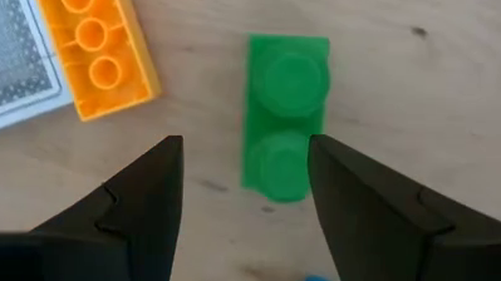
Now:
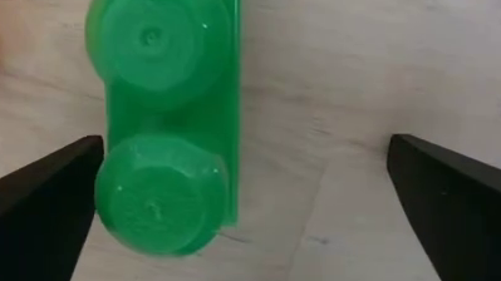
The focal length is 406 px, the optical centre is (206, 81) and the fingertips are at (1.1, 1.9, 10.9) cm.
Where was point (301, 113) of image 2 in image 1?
[353, 128]
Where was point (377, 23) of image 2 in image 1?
[401, 76]
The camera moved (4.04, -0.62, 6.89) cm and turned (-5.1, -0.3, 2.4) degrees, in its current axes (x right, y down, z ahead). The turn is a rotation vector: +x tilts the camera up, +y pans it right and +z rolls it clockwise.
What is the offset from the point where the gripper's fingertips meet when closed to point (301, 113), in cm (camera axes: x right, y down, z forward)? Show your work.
Match in image 1: (353, 128)
Lens distortion: small
With the camera's turn undone = (353, 128) rotated by (5.1, 0.3, -2.4) degrees = (356, 86)
Disparity in x = 356 - 301 = 55 px
Pixels from centre = 356 - 206 = 150 px
Depth = (focal length * move right - pixels from centre * move ahead) / disparity = (406 * 4.04 - 150 * 6.89) / 55 = (1640.24 - 1033.5) / 55 = 606.74 / 55 = 11.0 cm
Right of the camera = (x - centre x) * depth / focal length = (301 - 206) * 11.0 / 406 = 2.6 cm
Down from the camera = (y - centre y) * depth / focal length = (113 - 81) * 11.0 / 406 = 0.9 cm
Offset = (right, down, depth) - fingertips = (2.6, 0.9, 11.0) - (1.1, 1.9, 10.9) = (1.5, -1.0, 0.1) cm
Between the fingers? maybe
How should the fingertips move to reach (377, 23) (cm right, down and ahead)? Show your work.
Match in image 1: (401, 76)
Lens distortion: small
With the camera's turn undone = (401, 76) rotated by (5.1, 0.3, -2.4) degrees = (404, 31)
Disparity in x = 404 - 377 = 27 px
Pixels from centre = 404 - 206 = 198 px
Depth = (focal length * move right - pixels from centre * move ahead) / disparity = (406 * 4.04 - 198 * 6.89) / 27 = (1640.24 - 1364.22) / 27 = 276.02 / 27 = 10.2 cm
Right of the camera = (x - centre x) * depth / focal length = (377 - 206) * 10.2 / 406 = 4.3 cm
Down from the camera = (y - centre y) * depth / focal length = (23 - 81) * 10.2 / 406 = -1.5 cm
Offset = (right, down, depth) - fingertips = (4.3, -1.5, 10.2) - (1.1, 1.9, 10.9) = (3.2, -3.4, -0.7) cm
Between the fingers? no
